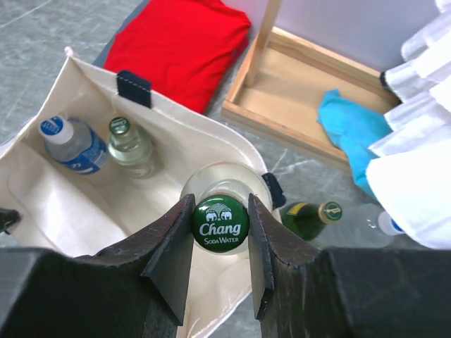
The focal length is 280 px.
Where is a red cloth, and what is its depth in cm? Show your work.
Location: (180, 45)
Endpoints: (133, 20), (229, 66)
Span in pixels = sqrt((229 - 133)^2 + (66 - 20)^2) = 106 px
Actual span ≈ 21.6 cm
Distance from the camera = focal length * actual span / span in pixels = 280 * 21.6 / 106 = 57.1 cm
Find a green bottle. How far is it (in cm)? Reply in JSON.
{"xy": [306, 218], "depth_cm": 39.3}
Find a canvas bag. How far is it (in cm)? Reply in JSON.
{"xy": [74, 216], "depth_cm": 31.5}
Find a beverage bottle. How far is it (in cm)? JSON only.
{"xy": [221, 186], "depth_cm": 14.8}
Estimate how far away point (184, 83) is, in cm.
53.7
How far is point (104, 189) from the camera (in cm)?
49.8
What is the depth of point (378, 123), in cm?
59.2
